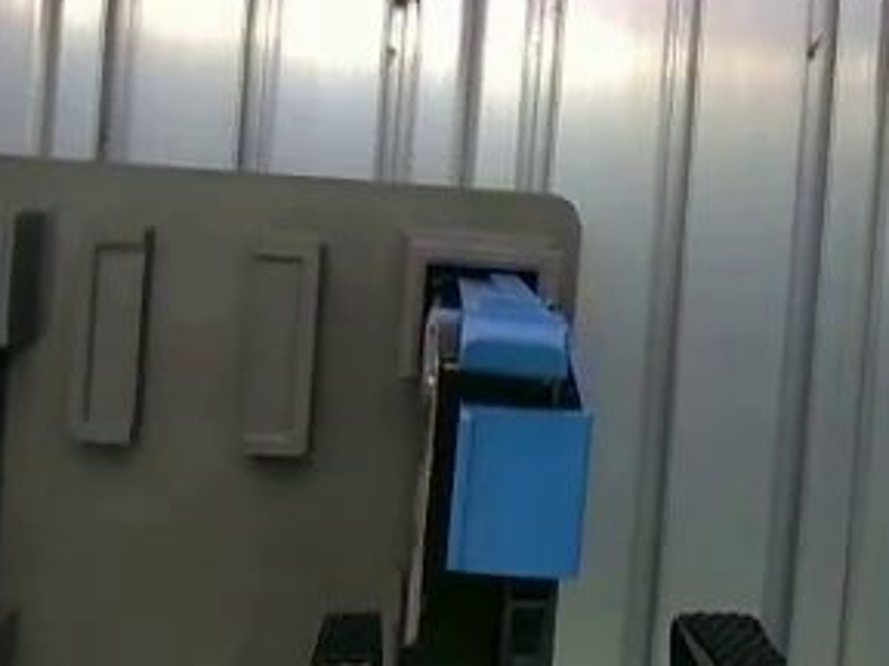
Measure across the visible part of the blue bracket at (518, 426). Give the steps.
Physical span ≈ 2.1 cm
Endpoints: (457, 424), (589, 430)
Apparent span = √((589 - 457)² + (430 - 424)²) = 132 px
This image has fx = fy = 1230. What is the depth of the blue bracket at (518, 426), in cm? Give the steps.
Depth = focal length × physical span / apparent span = 1230 × 2.1 / 132 = 19.6 cm
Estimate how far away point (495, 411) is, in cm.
19.0
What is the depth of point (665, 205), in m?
0.353
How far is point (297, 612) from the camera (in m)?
0.340
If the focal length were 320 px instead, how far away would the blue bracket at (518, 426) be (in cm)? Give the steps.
Depth = focal length × physical span / apparent span = 320 × 2.1 / 132 = 5.1 cm
